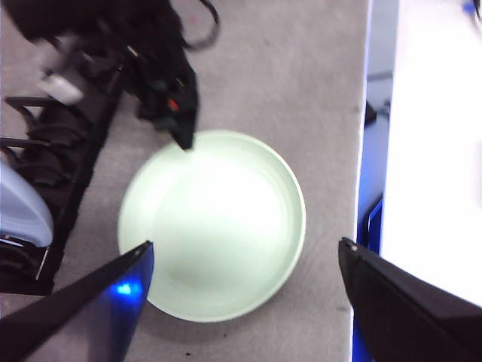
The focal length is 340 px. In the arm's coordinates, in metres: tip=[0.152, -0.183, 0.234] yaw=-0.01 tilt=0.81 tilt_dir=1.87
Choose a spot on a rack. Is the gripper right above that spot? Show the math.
Rack: at (76, 182)
Going straight down, the gripper lands at: (318, 296)
Gap right in the picture ≈ -0.288 m
Gap up in the picture ≈ 0.142 m
Picture right, in the arm's axes = (cos(yaw), sin(yaw)) = (cos(-0.01), sin(-0.01)) = (1.000, -0.010)
Picture up, in the arm's axes = (-sin(yaw), cos(yaw)) = (0.010, 1.000)
Move = gap right × picture right + gap up × picture up = -0.288 × (1.000, -0.010) + 0.142 × (0.010, 1.000) = (-0.287, 0.145) m
New position = tip + move = (0.152, -0.183) + (-0.287, 0.145) = (-0.135, -0.038) m
Distance to move = √((-0.287)² + 0.145²) = 0.322 m
Lined up (within 0.02 m)? 0.322 ≥ 0.02, so no
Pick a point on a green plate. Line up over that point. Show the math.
Green plate: at (215, 227)
Going straight down, the gripper lands at: (318, 296)
Gap right in the picture ≈ -0.104 m
Gap up in the picture ≈ 0.072 m
Picture right, in the arm's axes = (cos(yaw), sin(yaw)) = (cos(-0.01), sin(-0.01)) = (1.000, -0.010)
Picture up, in the arm's axes = (-sin(yaw), cos(yaw)) = (0.010, 1.000)
Move = gap right × picture right + gap up × picture up = -0.104 × (1.000, -0.010) + 0.072 × (0.010, 1.000) = (-0.103, 0.073) m
New position = tip + move = (0.152, -0.183) + (-0.103, 0.073) = (0.049, -0.110) m
Distance to move = √((-0.103)² + 0.073²) = 0.126 m
Already lined up (within 0.02 m)? 0.126 ≥ 0.02, so no
